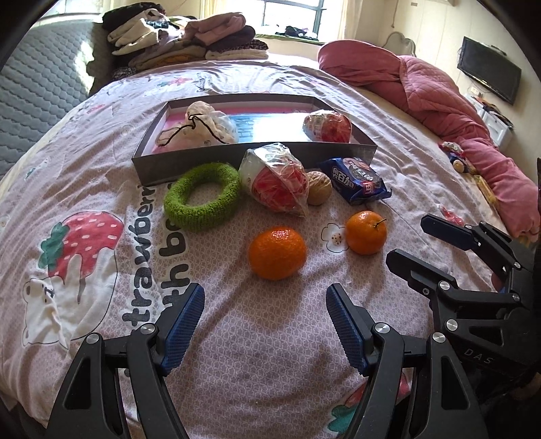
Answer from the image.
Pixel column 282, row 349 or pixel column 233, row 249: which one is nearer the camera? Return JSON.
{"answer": "pixel column 282, row 349"}
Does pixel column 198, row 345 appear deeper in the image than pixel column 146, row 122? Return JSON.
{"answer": false}
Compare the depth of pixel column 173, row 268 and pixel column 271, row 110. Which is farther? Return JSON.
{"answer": "pixel column 271, row 110"}
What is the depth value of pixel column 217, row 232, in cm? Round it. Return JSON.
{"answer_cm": 17}
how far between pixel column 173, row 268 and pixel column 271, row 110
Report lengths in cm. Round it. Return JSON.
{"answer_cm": 34}
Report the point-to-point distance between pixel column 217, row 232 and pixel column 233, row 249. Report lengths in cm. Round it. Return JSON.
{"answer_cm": 2}
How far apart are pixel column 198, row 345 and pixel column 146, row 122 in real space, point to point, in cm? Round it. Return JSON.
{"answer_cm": 38}
